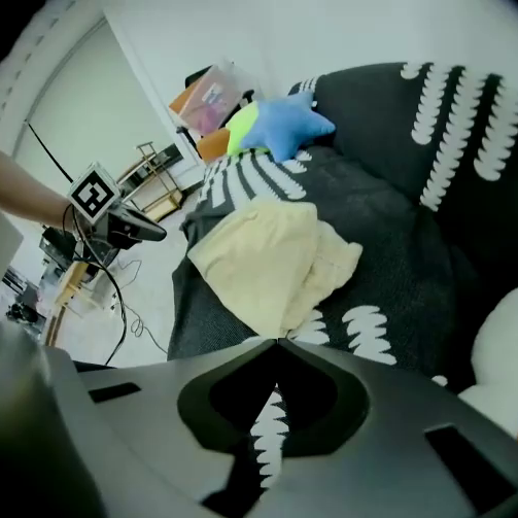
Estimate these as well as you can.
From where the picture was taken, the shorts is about 8.6 inches away.
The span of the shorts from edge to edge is 7.3 inches.
